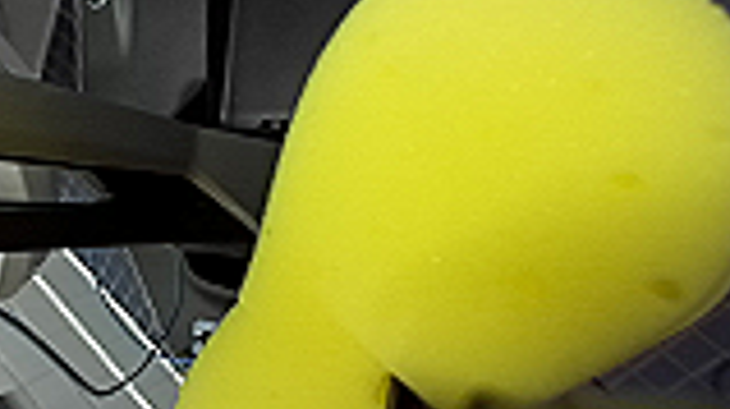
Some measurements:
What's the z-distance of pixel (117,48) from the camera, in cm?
49.6 centimeters
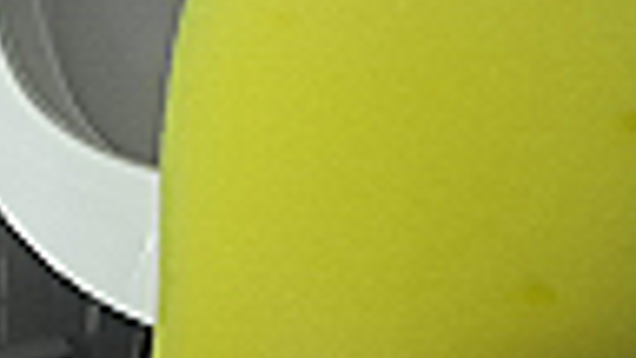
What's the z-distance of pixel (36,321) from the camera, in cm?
97.5 centimeters
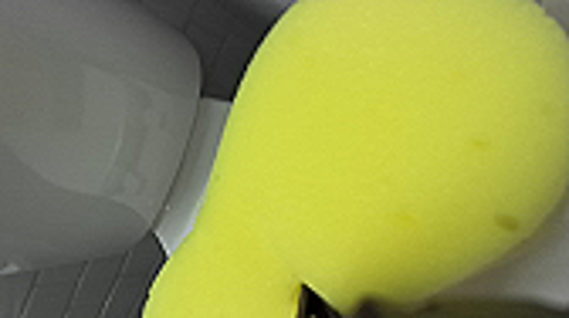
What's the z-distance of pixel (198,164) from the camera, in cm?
38.4 centimeters
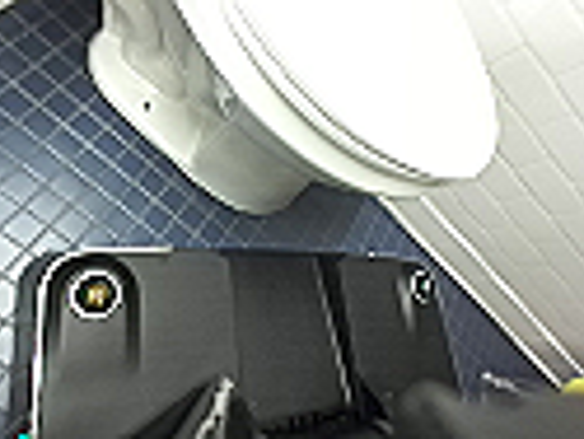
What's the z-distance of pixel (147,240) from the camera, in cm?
78.4 centimeters
